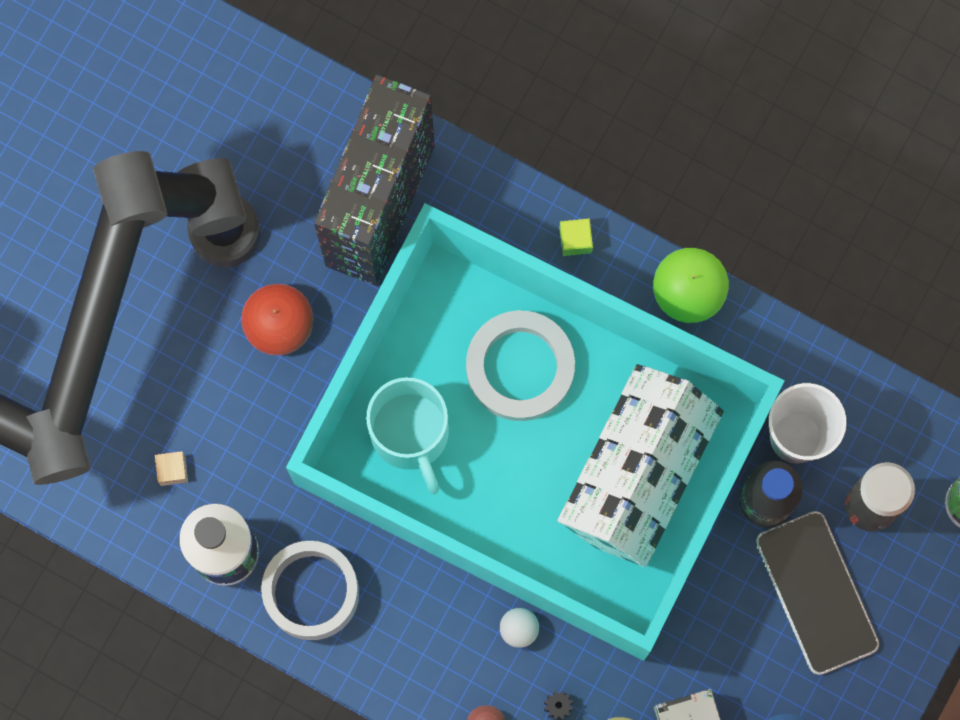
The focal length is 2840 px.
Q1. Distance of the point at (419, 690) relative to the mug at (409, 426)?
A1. Approx. 0.27 metres

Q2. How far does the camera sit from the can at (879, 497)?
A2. Approx. 2.78 metres

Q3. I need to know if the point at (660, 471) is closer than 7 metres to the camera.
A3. Yep

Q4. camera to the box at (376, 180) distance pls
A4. Approx. 2.77 metres

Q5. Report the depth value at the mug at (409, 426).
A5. Approx. 2.92 metres

